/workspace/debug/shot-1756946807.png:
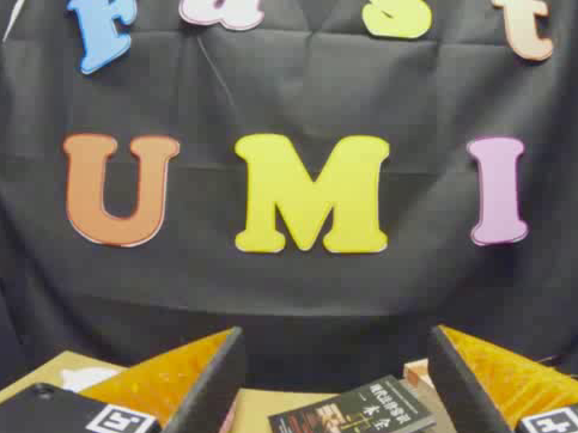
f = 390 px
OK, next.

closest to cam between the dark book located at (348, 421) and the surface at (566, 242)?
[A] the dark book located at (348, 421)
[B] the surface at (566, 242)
A

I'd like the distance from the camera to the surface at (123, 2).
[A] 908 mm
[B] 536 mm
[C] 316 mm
A

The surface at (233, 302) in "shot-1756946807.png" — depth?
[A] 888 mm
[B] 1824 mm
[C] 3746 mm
A

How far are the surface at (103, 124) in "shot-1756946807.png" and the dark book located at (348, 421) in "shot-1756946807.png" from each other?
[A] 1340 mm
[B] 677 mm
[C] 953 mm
C

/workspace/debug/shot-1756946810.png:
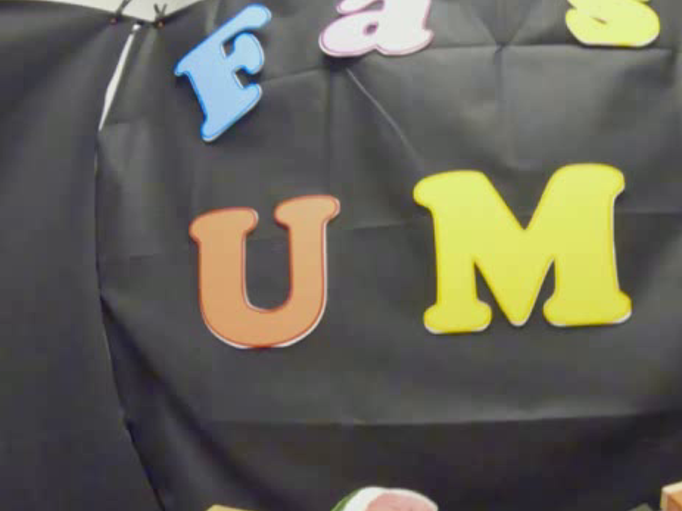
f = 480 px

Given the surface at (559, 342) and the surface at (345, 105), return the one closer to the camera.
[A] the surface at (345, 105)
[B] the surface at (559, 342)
B

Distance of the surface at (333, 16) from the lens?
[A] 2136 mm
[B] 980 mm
B

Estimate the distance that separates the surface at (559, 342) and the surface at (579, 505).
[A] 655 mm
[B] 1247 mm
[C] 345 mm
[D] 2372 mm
C

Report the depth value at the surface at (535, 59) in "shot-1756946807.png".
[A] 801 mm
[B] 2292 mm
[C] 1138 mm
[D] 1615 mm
A

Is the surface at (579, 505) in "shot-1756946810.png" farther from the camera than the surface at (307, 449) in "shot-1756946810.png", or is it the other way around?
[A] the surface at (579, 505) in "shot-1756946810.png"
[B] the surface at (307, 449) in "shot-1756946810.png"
B

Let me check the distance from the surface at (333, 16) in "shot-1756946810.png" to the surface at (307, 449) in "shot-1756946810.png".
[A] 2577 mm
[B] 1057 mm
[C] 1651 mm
B

